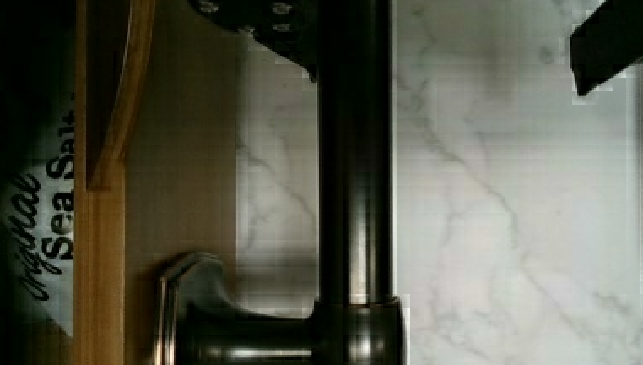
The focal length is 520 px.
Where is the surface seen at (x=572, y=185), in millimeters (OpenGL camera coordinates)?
(106, -1, -215)

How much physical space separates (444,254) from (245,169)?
9.3 centimetres

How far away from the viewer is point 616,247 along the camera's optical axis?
0.213 m

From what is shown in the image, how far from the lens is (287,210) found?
22.5 centimetres

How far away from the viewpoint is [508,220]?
8.56 inches

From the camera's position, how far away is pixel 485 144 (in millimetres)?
219

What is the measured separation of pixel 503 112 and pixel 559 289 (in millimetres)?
78

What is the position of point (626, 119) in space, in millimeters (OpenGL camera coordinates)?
(128, 27, -214)

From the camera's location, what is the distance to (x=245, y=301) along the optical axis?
22.5 cm

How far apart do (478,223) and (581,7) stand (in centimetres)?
10.1

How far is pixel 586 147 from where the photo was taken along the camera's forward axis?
0.215 metres

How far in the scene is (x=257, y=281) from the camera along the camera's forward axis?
0.737ft

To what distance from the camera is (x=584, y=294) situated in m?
0.214

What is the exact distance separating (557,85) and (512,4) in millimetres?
40

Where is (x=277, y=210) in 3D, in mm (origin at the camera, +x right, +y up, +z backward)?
(-19, -12, -225)

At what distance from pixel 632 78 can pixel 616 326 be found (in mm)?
104

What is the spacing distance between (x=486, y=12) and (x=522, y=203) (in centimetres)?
8.3

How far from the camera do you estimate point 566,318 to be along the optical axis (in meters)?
0.215
